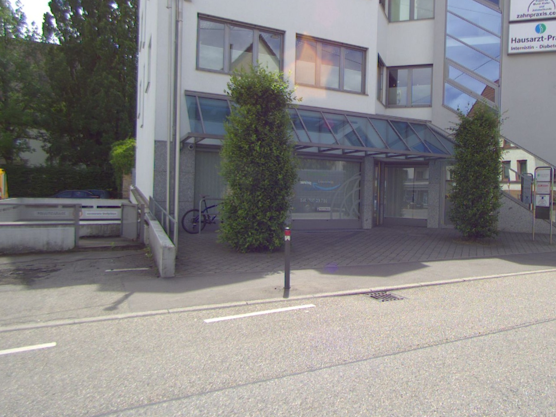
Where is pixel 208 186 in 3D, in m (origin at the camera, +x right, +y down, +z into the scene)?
(-2.03, -0.64, 12.97)

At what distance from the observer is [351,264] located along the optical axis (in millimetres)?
8026

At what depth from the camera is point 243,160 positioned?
30.3 ft

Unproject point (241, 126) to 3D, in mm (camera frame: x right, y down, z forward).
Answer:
(-780, -1718, 9398)

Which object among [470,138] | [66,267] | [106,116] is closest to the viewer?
[66,267]

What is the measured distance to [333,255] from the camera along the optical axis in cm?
890

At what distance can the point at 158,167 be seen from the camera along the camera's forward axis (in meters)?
12.2

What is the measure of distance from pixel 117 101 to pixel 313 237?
115 feet

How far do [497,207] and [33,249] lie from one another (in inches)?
534

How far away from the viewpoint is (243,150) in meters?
9.27

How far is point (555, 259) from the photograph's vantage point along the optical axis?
8.89m

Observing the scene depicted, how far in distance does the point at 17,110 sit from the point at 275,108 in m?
30.9

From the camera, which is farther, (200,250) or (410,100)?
(410,100)

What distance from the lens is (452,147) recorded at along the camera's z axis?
12009 mm

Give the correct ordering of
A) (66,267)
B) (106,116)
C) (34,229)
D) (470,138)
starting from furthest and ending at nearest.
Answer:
(106,116)
(470,138)
(34,229)
(66,267)

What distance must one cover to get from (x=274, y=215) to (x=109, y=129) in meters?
32.3

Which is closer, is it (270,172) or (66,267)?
(66,267)

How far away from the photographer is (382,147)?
1275cm

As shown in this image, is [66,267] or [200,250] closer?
[66,267]

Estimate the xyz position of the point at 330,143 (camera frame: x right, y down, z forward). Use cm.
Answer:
(153, -179, 1213)

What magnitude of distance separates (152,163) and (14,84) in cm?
3097

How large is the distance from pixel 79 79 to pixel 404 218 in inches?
1271

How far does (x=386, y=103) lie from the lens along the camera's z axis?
16.3 meters
